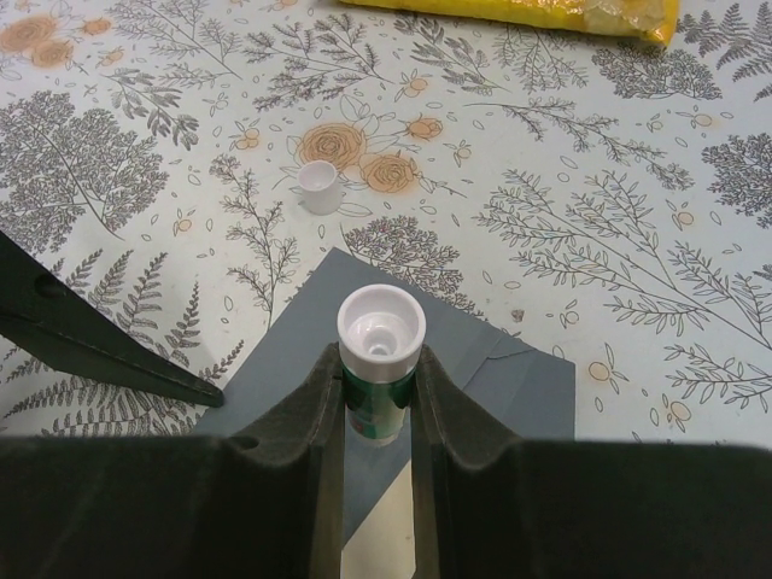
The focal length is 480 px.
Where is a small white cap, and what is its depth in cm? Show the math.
Pixel: (317, 175)
Edge pixels: (313, 161), (327, 213)
Size in the image = sqrt((327 - 313)^2 + (213 - 161)^2) = 54 px
Actual size: about 2.7 cm
Depth = focal length * actual size / size in the image = 480 * 2.7 / 54 = 24.0 cm
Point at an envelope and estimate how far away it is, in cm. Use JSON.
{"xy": [524, 385], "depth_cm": 20.1}
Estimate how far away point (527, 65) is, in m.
0.295
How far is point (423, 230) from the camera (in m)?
0.242
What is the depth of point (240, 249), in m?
0.246
